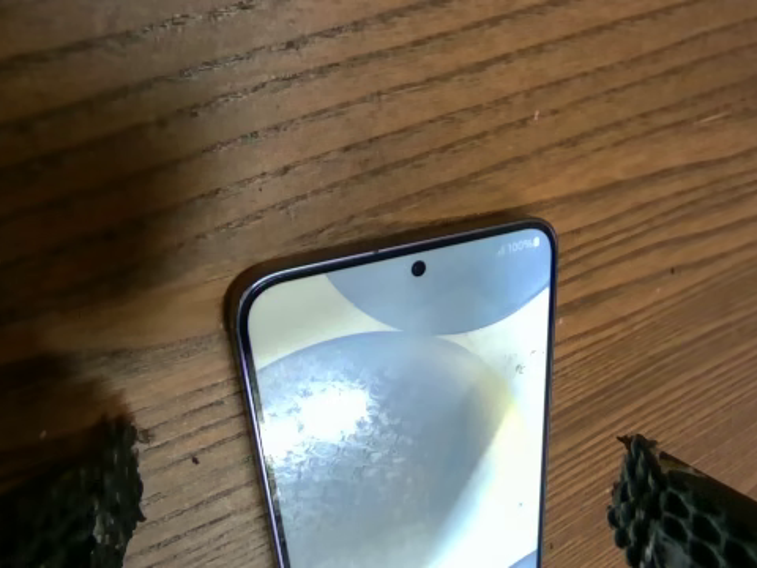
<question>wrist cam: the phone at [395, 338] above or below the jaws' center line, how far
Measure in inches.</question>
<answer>Up 0.6 inches.</answer>
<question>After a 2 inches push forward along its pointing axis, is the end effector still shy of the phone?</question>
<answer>No.</answer>
